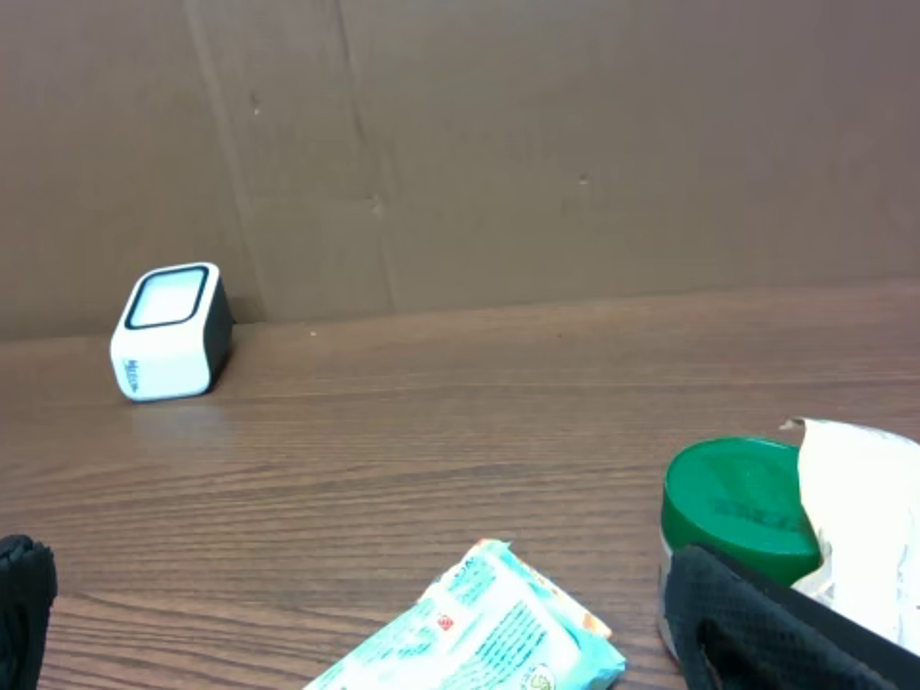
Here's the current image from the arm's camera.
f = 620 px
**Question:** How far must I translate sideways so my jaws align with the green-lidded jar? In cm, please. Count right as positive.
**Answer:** 13.1

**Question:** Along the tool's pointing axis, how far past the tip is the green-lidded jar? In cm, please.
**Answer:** 10.8

